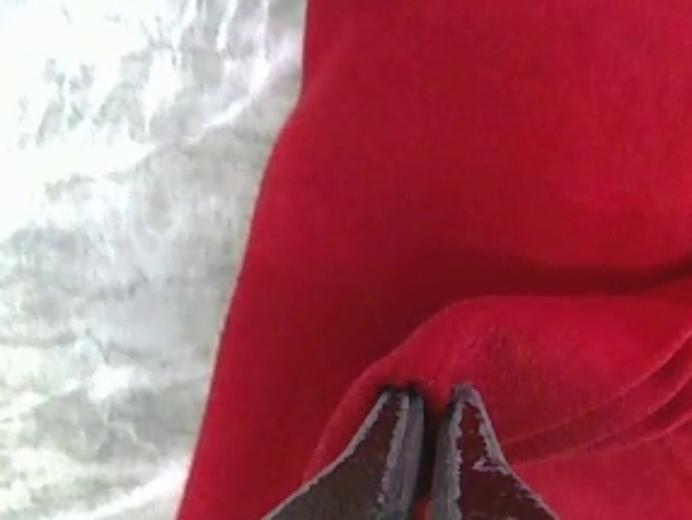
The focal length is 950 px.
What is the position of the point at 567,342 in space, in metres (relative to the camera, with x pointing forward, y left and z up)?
(0.172, -0.041, -0.015)

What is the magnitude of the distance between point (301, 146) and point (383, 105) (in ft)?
0.056

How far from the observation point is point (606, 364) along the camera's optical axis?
0.173m

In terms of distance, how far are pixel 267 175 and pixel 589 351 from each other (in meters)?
0.069

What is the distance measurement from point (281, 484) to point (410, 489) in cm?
10.1

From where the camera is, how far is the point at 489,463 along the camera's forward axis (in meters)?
0.105

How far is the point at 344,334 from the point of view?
189 mm

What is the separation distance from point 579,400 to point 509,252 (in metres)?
0.035

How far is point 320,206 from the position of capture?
181 mm

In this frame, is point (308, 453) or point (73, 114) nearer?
point (73, 114)

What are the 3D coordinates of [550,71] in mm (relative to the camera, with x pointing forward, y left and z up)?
(180, -39, 36)

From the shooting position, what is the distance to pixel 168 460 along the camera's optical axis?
202 mm

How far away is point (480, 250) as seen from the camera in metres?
0.189

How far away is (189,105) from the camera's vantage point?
6.97 inches

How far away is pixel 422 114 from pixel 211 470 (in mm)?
82

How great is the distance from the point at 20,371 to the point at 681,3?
0.476 feet

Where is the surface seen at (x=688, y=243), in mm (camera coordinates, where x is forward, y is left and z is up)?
(197, -74, 4)

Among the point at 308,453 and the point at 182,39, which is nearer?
the point at 182,39

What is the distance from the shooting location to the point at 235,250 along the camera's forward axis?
189mm

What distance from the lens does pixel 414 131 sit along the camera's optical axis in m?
0.179
